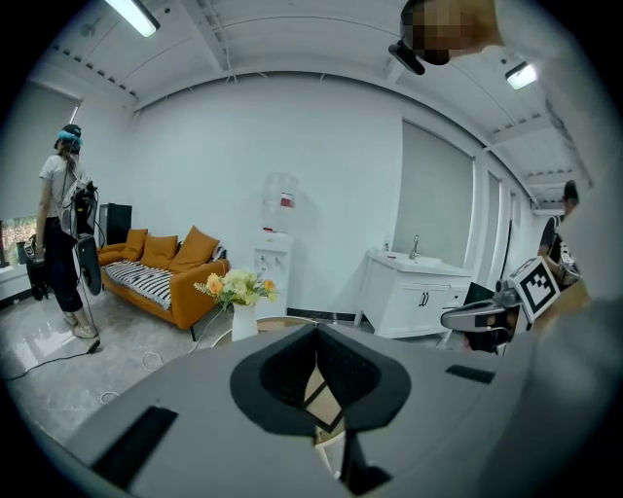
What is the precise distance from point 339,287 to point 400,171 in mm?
1369

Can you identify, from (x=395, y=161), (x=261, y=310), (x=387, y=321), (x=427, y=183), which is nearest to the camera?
(x=387, y=321)

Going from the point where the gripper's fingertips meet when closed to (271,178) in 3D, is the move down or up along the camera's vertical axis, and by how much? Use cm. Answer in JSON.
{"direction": "up", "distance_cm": 60.3}

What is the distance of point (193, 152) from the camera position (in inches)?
46.36

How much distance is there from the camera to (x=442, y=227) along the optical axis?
1.528 meters

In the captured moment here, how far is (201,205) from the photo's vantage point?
128.1 cm

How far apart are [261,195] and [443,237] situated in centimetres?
222.1

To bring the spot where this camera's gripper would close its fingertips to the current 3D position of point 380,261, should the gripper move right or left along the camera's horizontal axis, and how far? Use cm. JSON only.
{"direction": "right", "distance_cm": 54.8}

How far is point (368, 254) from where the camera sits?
1.390m

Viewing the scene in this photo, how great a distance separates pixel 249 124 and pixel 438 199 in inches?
92.19

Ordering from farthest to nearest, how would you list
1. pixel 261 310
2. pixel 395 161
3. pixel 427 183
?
pixel 427 183 > pixel 395 161 > pixel 261 310

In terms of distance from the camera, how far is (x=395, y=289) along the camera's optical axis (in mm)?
968

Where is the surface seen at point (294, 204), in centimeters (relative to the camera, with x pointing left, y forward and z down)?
(15.7, 115.5, -37.3)

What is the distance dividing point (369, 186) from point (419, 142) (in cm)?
106.4

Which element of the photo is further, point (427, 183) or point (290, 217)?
point (427, 183)

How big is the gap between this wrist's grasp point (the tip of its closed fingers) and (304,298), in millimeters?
1428

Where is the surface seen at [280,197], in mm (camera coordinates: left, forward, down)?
(245, 1042, -392)

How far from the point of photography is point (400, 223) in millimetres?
1492

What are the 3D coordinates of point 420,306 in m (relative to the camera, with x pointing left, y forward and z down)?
(-0.868, 1.011, 0.461)

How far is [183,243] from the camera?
1216 millimetres

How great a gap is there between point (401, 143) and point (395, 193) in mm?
591

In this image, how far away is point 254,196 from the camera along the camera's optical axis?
1.292 m

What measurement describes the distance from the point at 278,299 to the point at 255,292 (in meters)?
0.757

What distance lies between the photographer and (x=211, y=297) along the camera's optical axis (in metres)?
1.099

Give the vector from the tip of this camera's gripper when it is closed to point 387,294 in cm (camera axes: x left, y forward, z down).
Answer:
(-54.4, 90.0, 27.3)

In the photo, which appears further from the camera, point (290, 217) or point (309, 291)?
point (309, 291)

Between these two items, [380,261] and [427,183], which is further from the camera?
[427,183]
